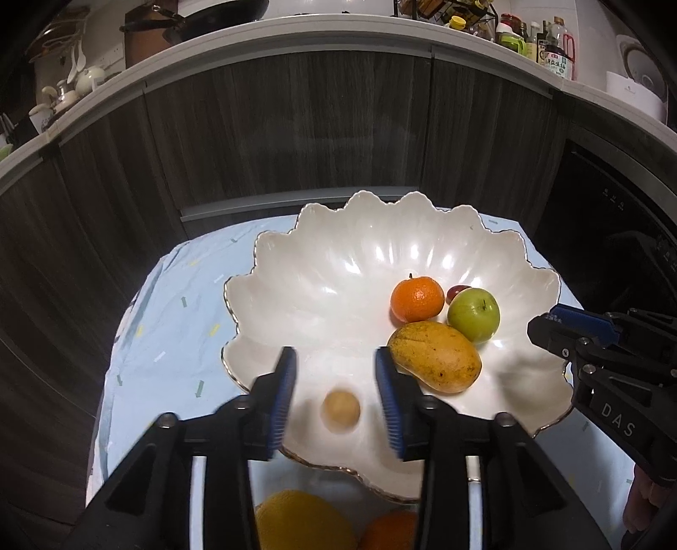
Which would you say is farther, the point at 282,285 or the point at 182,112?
the point at 182,112

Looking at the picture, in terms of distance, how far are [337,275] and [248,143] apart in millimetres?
382

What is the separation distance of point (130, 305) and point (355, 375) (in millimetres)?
289

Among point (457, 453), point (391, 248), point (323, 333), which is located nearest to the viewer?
point (457, 453)

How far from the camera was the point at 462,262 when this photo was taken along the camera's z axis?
259 millimetres

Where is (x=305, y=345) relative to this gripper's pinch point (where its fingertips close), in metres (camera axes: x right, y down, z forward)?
(-0.025, 0.013, 0.083)

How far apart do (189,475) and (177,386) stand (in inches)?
6.48

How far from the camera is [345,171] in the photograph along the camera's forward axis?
20.44 inches

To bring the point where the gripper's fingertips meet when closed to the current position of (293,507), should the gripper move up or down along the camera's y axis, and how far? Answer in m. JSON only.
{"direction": "down", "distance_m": 0.081}

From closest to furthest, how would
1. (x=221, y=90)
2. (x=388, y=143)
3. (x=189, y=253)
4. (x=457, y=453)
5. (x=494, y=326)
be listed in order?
1. (x=457, y=453)
2. (x=494, y=326)
3. (x=189, y=253)
4. (x=221, y=90)
5. (x=388, y=143)

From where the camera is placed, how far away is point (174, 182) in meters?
0.48

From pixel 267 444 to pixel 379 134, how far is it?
54.6 centimetres

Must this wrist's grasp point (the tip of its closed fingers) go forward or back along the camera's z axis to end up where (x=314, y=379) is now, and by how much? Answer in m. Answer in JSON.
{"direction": "forward", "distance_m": 0.059}

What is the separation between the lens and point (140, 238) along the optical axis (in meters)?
0.56

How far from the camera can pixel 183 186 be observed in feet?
1.61

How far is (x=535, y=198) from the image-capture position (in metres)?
0.56

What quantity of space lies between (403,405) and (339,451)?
0.07 meters

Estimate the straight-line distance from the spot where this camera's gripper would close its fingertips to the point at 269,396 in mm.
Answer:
53

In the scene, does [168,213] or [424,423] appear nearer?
[424,423]

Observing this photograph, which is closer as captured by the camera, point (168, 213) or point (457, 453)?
point (457, 453)

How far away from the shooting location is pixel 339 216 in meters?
0.27

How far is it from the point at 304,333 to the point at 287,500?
0.14 metres

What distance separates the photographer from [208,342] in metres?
0.22

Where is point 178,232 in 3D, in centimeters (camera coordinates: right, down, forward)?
(-40.7, -14.5, 57.4)

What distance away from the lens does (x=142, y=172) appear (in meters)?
0.44

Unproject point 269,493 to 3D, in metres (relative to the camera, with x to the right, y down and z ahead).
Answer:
(-0.046, 0.143, 0.135)

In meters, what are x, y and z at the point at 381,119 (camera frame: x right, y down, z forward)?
(0.091, -0.339, 0.434)
